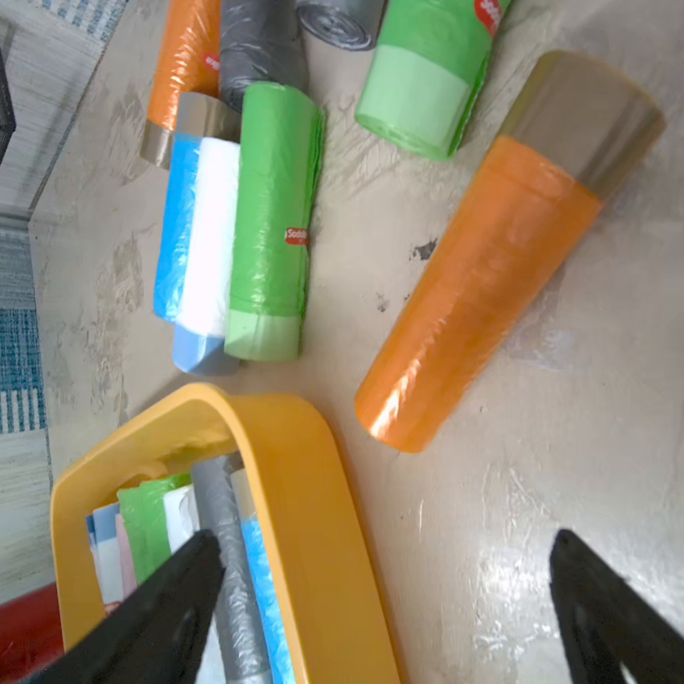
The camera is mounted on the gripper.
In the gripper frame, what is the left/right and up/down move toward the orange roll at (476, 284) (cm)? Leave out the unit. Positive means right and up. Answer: [+3.3, +4.2]
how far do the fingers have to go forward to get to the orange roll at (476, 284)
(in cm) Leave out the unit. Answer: 7.2
